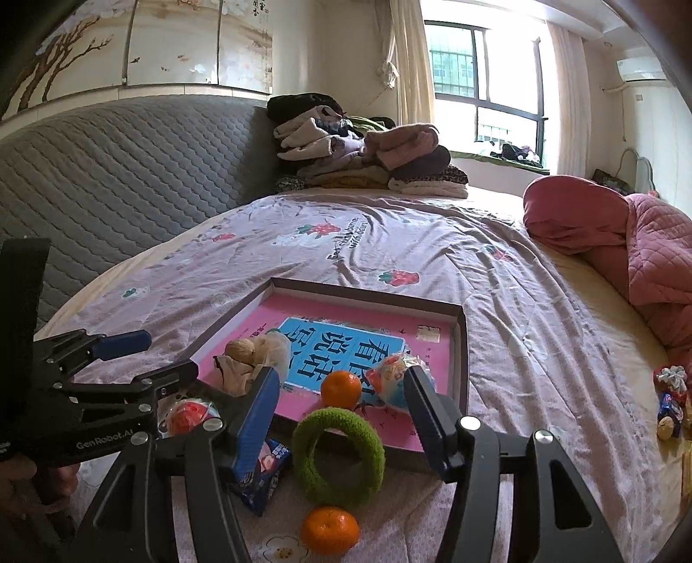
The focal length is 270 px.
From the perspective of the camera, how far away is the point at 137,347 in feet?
0.575

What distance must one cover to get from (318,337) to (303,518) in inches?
8.63

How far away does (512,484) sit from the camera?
0.508 ft

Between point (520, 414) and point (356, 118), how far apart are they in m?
1.956

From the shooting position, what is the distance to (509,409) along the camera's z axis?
220 mm

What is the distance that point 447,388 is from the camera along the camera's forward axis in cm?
25.3

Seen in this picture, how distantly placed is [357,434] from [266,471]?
0.077 meters

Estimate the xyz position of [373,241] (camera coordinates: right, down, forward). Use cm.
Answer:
(6.7, -14.1, 59.3)

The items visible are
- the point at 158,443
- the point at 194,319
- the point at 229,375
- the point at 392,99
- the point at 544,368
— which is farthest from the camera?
the point at 392,99

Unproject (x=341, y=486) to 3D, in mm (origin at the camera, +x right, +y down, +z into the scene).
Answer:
(-2, 136, 163)

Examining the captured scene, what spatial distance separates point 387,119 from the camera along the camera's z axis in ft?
7.117

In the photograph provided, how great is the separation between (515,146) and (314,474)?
3.410 m

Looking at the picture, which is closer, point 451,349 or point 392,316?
point 451,349

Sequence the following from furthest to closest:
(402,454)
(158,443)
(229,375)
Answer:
(229,375) > (402,454) > (158,443)

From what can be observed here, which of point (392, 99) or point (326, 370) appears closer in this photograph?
point (326, 370)

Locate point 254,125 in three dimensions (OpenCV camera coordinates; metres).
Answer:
(-0.462, -0.925, 1.105)

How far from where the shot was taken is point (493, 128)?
2.386 metres

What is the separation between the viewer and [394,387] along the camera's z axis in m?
0.212

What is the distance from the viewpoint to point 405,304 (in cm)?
36.5

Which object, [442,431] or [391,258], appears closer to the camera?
[442,431]

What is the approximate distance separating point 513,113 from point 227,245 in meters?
3.582

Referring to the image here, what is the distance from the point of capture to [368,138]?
1119mm

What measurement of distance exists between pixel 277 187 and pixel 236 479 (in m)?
1.435
